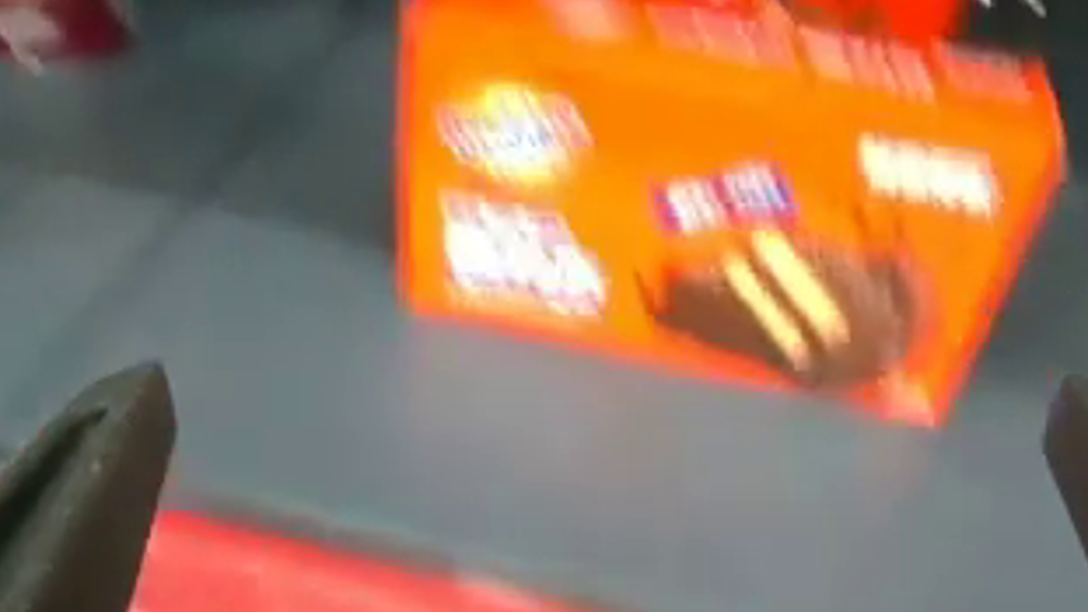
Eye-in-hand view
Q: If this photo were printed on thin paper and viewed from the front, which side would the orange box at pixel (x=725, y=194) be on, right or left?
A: Right.
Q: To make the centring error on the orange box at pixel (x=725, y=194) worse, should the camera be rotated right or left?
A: Left.
